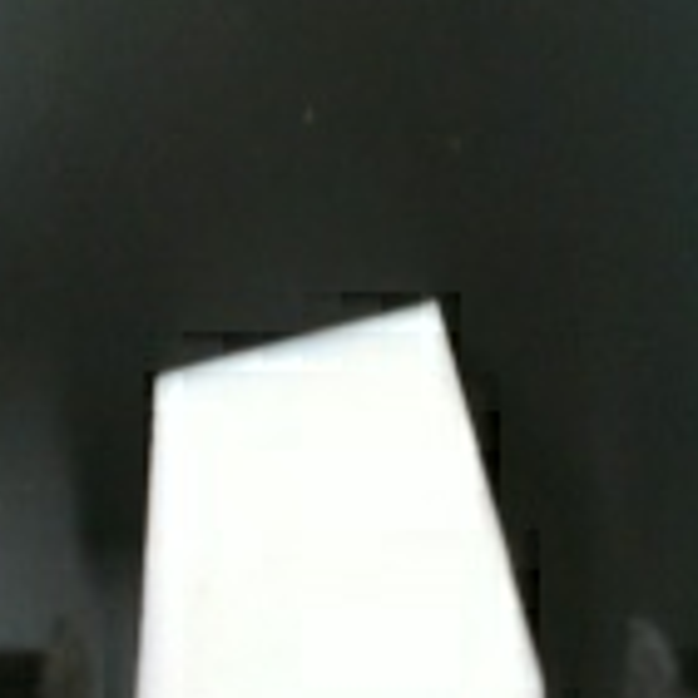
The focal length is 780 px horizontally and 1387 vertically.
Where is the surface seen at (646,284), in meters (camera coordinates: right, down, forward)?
(0.038, -0.005, 0.103)

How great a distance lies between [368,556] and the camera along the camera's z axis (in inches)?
3.14

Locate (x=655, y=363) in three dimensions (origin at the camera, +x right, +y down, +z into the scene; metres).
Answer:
(0.040, 0.001, 0.105)

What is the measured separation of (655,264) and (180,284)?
61 mm

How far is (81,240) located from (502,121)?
52 millimetres

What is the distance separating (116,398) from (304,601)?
33 millimetres

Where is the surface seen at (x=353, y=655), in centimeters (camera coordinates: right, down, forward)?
(0.0, 1.6, 7.4)

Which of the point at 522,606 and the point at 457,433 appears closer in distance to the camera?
the point at 457,433

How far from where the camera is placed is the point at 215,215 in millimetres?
94

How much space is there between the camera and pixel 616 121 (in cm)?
9.8

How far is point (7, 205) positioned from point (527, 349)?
2.57 inches

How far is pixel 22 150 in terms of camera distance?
0.294 ft

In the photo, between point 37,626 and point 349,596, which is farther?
point 37,626

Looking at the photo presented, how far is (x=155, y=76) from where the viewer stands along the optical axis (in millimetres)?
90

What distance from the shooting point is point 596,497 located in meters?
0.108

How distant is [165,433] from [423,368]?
0.031 metres

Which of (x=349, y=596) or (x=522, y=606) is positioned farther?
(x=522, y=606)

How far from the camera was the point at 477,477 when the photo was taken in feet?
0.281

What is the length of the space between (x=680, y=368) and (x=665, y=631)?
0.022m

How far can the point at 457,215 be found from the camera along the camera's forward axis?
0.321 feet

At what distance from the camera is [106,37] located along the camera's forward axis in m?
0.089
